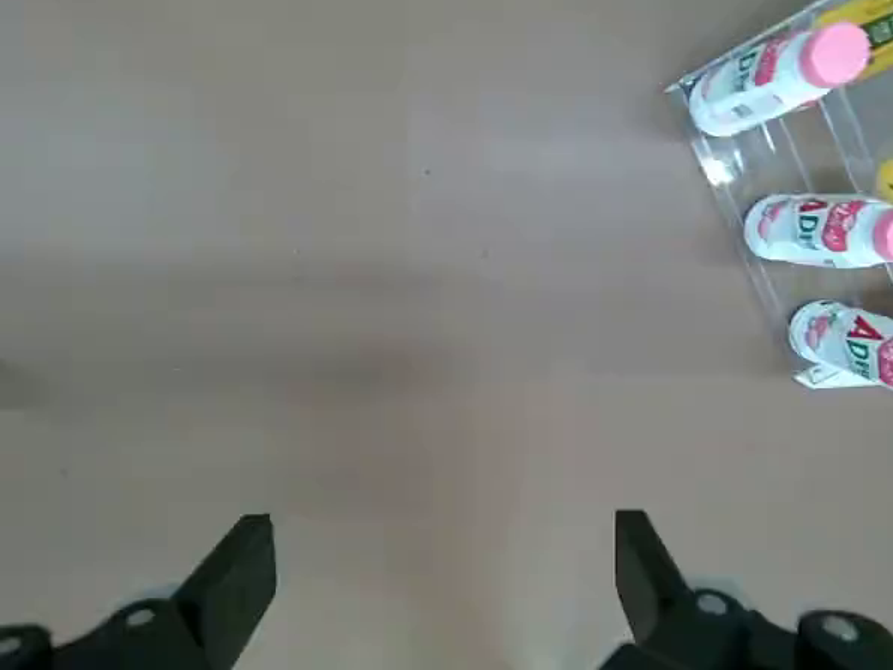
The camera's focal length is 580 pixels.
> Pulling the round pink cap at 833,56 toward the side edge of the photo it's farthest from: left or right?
Left
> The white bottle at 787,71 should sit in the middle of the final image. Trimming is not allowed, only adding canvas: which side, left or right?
Right
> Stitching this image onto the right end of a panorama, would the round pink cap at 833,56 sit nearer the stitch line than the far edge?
No
